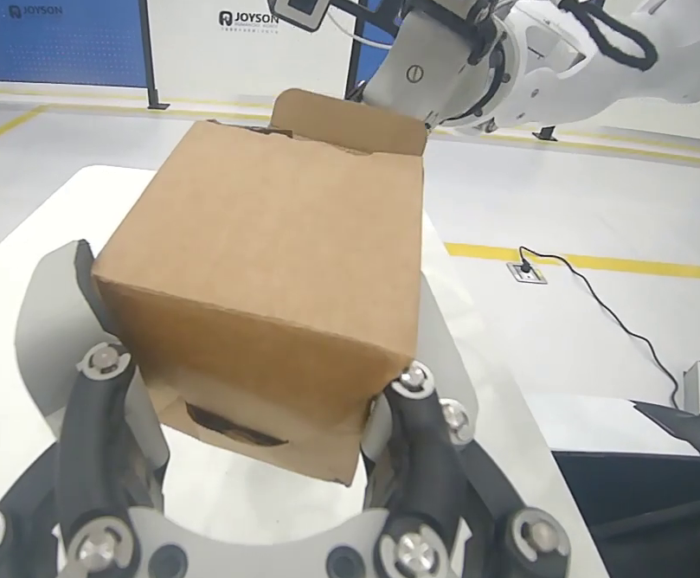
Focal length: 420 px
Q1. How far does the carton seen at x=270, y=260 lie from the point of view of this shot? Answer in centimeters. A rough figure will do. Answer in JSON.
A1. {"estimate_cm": 10}

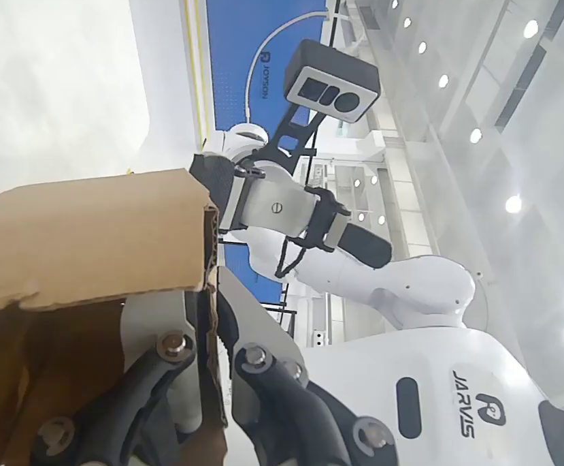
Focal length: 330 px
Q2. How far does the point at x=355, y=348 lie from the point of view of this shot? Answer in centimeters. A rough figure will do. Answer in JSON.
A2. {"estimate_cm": 47}

